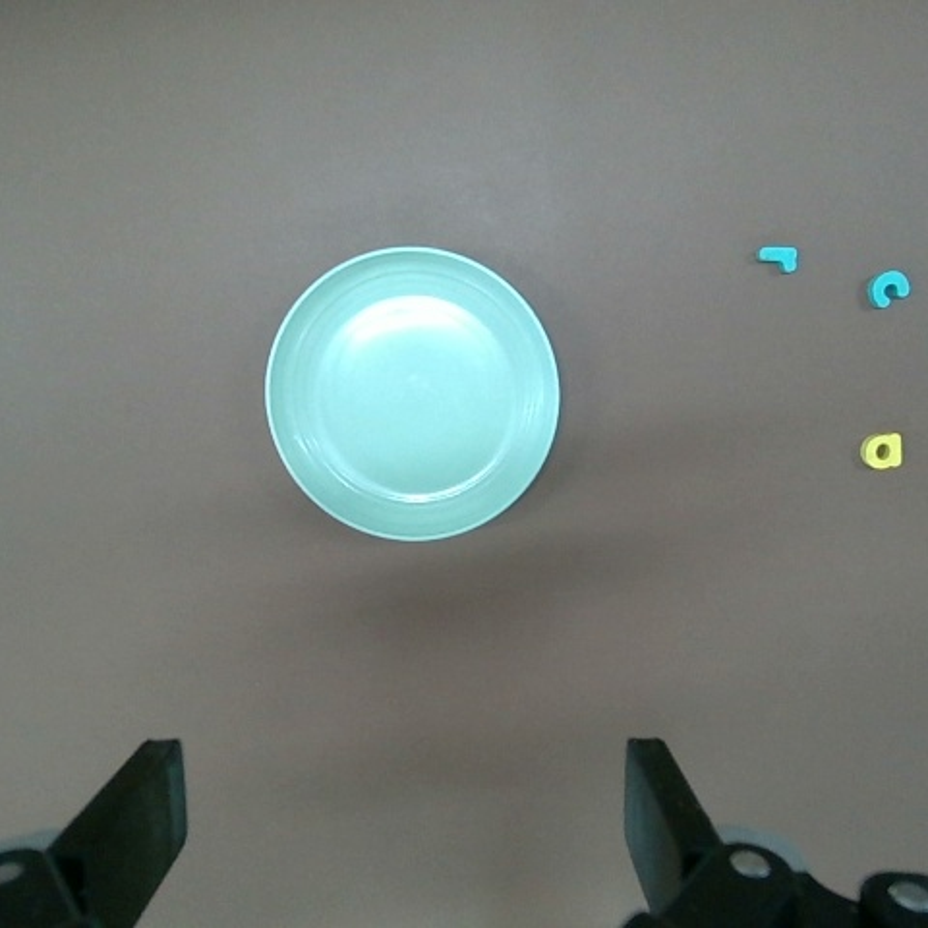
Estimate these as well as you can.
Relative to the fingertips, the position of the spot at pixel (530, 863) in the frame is lower.
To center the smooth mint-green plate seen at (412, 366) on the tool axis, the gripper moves 2 centimeters to the left and 10 centimeters up.
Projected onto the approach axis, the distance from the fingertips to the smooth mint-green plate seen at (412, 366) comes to 36 centimeters.
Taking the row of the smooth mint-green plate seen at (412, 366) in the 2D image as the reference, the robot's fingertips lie below it.
